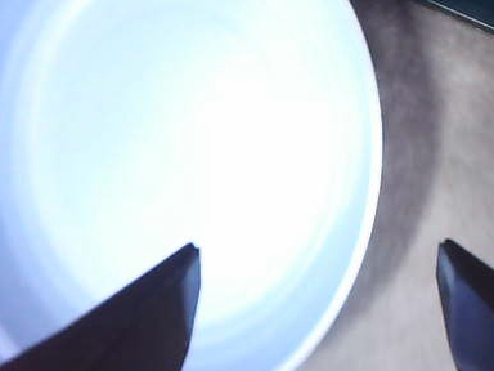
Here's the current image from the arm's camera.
the plate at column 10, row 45 lateral position vs fingertips	left 0.135 meters
gripper approach offset of the plate	0.146 meters
